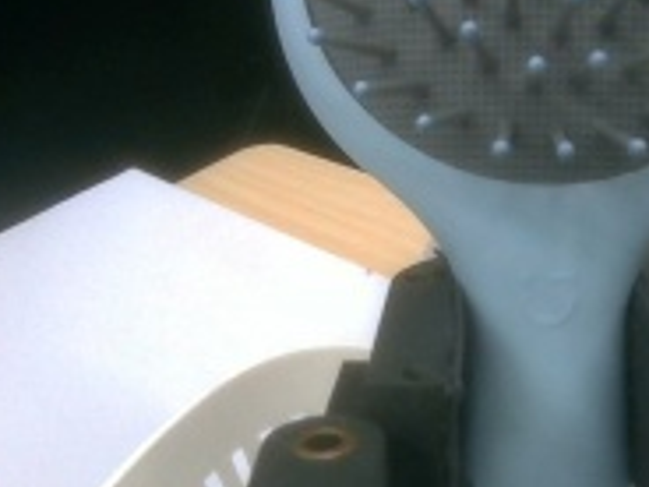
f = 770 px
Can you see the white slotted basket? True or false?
True
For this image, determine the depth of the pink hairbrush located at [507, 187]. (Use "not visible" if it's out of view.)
not visible
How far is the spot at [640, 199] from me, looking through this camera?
~3 in
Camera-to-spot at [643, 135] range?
~3 in
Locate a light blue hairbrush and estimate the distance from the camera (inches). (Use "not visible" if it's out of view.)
[555, 72], 3 in
